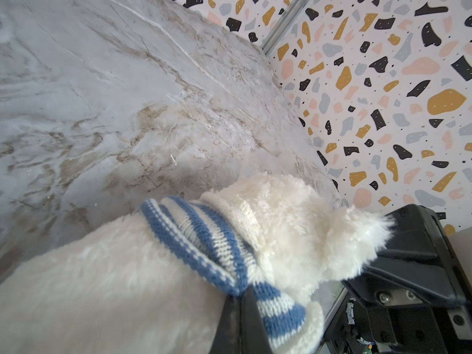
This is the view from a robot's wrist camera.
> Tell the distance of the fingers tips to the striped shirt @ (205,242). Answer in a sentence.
Measured from the fingertips, the striped shirt @ (205,242) is 30 millimeters away.
